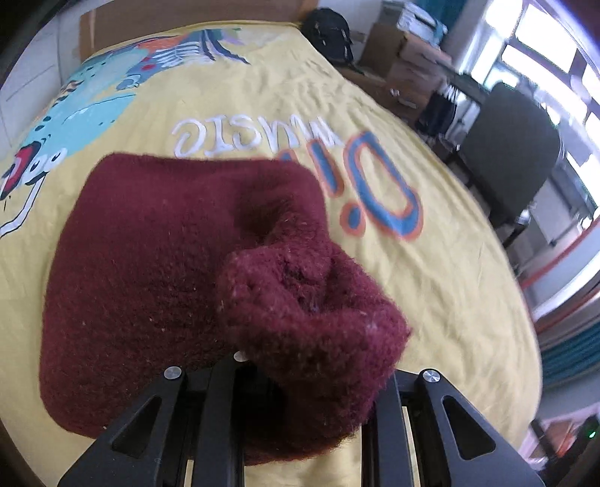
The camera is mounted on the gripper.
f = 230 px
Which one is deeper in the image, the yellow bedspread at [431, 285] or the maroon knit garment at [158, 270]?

yellow bedspread

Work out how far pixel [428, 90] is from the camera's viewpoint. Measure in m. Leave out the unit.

1.187

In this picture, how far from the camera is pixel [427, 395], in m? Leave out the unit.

0.054

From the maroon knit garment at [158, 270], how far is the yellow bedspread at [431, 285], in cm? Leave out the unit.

24.7

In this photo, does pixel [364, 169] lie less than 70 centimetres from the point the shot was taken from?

Yes.

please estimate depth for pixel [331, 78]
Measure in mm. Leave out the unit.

587

